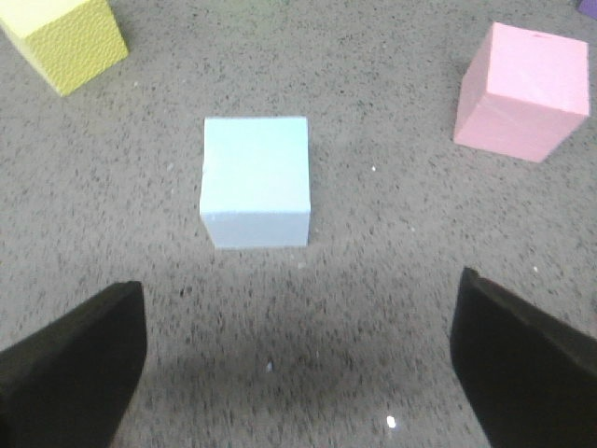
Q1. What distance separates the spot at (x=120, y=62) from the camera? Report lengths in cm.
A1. Estimated at 35.4 cm.

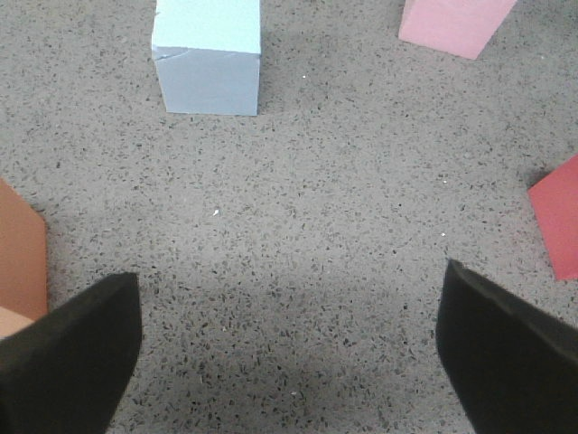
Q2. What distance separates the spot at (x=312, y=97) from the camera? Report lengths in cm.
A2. Estimated at 31.3 cm.

